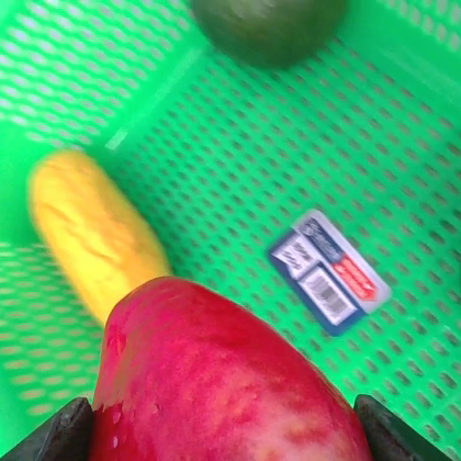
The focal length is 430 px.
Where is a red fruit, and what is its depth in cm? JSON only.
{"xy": [227, 418], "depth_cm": 7.1}
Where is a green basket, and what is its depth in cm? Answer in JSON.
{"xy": [221, 164], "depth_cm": 23.6}
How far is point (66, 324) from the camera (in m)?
0.21
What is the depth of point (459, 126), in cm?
18.8
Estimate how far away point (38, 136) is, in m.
0.24
